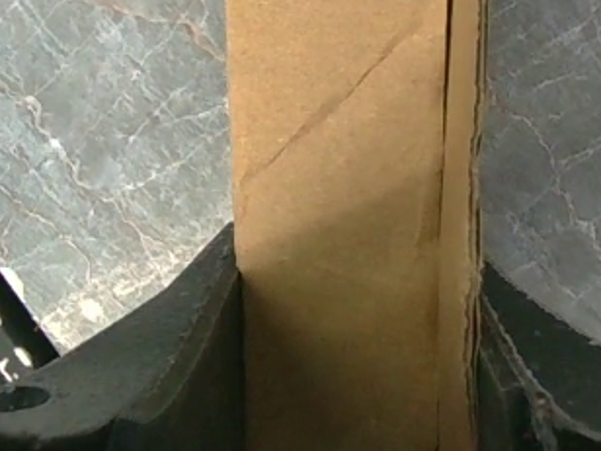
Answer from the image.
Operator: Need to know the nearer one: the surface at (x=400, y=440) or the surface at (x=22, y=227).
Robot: The surface at (x=400, y=440).
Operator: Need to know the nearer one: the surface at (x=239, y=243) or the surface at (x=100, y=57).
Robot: The surface at (x=239, y=243).
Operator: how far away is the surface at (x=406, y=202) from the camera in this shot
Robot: 11.3 cm.
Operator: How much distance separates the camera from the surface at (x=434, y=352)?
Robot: 11.8 cm.
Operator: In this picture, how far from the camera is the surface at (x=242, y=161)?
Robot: 11.6 cm.
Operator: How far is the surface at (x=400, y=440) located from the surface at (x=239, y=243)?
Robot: 3.6 cm.
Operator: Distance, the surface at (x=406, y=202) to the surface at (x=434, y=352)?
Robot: 2.2 cm.
